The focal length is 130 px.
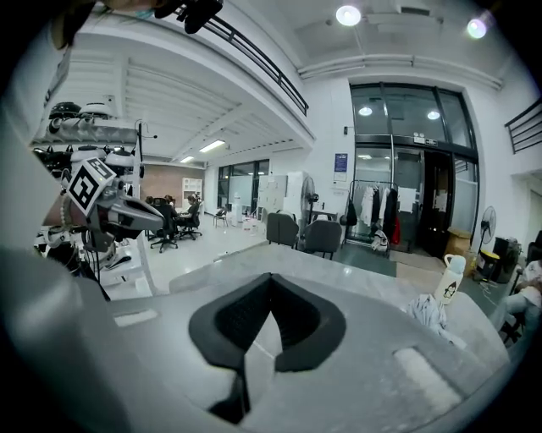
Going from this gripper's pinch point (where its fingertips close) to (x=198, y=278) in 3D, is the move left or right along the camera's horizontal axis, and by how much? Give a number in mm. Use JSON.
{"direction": "left", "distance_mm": 267}

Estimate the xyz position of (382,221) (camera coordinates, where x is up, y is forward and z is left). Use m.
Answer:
(-0.202, 2.042, -2.178)

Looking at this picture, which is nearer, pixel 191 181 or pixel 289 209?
pixel 289 209

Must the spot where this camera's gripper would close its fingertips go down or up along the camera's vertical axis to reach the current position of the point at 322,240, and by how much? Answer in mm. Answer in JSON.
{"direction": "down", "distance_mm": 284}

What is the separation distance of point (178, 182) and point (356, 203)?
647.4 centimetres

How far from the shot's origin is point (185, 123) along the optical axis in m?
2.237

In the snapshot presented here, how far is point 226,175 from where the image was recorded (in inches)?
196.01

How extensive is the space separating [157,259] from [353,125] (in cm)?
512.5

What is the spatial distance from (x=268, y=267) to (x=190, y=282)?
0.321 metres

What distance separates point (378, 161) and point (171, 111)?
452.9 cm

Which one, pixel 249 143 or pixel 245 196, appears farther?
pixel 245 196

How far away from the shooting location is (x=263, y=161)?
173.79 inches

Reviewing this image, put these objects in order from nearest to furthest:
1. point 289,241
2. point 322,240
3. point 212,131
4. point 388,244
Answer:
point 322,240 → point 289,241 → point 388,244 → point 212,131

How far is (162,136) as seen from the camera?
256.3 centimetres

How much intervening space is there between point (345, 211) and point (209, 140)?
408.1 cm

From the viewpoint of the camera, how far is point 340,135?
2.603 metres

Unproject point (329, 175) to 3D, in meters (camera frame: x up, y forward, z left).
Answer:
(0.851, 2.848, -1.399)

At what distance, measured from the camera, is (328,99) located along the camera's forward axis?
2.595 meters

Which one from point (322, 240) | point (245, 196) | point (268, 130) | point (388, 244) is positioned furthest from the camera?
point (245, 196)

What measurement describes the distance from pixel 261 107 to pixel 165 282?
297.3cm

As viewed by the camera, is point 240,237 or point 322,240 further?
point 240,237

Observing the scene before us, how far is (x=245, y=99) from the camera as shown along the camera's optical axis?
1.422 metres

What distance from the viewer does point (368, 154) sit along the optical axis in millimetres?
2477

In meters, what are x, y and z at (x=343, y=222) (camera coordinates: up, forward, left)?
(-0.266, 2.614, -1.599)

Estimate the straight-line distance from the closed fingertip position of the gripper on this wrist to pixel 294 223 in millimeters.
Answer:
1423

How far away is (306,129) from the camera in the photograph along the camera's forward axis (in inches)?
101.45

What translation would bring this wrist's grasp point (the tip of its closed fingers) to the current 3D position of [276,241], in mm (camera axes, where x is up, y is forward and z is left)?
(-348, 1537, -73)
